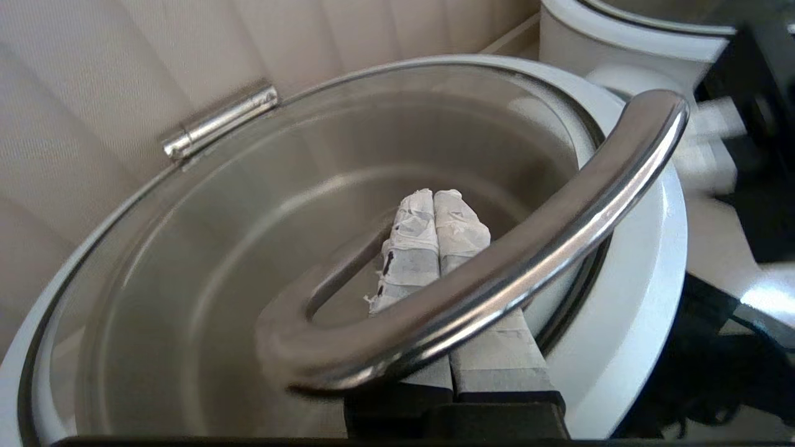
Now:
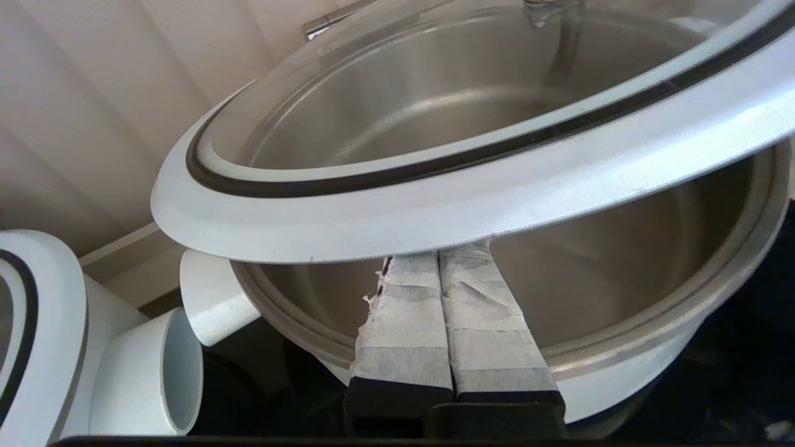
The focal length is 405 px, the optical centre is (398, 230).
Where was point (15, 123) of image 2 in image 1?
out of view
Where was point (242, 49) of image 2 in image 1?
[87, 168]
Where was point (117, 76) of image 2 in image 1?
out of view
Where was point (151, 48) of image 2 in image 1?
out of view
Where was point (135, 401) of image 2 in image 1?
out of view
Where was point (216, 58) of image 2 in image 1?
[55, 183]
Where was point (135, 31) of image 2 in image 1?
out of view
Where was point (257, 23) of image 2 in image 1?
[100, 139]
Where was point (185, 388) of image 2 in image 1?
out of view
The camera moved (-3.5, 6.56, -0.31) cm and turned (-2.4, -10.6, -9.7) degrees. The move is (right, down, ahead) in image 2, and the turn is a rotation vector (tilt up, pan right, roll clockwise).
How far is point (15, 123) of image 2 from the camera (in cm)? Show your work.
Same point in image 1: out of view, so can't triangulate
Estimated depth ≈ 32.7 cm
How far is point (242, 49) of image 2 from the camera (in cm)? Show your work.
Same point in image 1: (87, 168)
Lens distortion: small
Corrected for the turn = (87, 168) rotated by (2.4, 10.6, 9.7) degrees = (204, 118)
Shift in y = 118 - 49 = 69 px
Pixels from centre = 118 - 230 = -112 px
Depth = (focal length * move down - pixels from centre * move ahead) / shift = (405 * 6.56 - (-112) * (-0.31)) / 69 = (2656.8 - 34.72) / 69 = 2622.08 / 69 = 38.0 cm
